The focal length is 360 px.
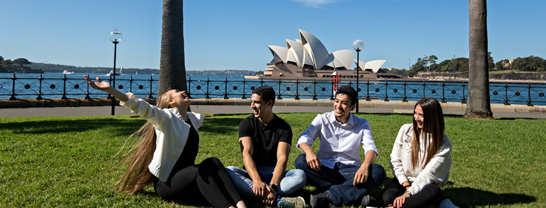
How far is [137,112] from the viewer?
228 cm

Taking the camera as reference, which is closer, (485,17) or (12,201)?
(12,201)

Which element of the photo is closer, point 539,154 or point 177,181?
point 177,181

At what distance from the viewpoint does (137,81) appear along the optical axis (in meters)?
78.4

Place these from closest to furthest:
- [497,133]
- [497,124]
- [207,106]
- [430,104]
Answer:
[430,104], [497,133], [497,124], [207,106]

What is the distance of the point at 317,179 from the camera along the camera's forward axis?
306 centimetres

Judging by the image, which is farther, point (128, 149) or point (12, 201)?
point (128, 149)

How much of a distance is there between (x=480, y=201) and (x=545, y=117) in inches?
401

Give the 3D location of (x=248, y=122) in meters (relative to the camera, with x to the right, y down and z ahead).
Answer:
(-0.21, 0.15, 3.02)

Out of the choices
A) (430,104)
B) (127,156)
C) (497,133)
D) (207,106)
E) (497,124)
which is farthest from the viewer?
(207,106)

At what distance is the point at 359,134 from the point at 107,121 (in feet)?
19.2

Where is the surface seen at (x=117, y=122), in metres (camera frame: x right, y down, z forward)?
(-3.10, 0.37, 7.23)

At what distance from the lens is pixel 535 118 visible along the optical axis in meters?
9.64

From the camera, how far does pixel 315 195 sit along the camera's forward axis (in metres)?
2.85

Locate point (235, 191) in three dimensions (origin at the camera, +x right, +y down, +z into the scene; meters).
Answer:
(-0.26, 0.62, 2.58)

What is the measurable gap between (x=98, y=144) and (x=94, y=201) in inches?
97.3

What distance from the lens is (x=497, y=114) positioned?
36.4ft

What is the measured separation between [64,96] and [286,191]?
11436 mm

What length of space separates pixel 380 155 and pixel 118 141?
146 inches

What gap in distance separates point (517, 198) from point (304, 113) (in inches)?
267

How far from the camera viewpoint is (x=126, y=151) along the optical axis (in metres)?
4.79

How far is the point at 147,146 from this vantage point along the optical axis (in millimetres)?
2836

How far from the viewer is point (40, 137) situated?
5344 millimetres
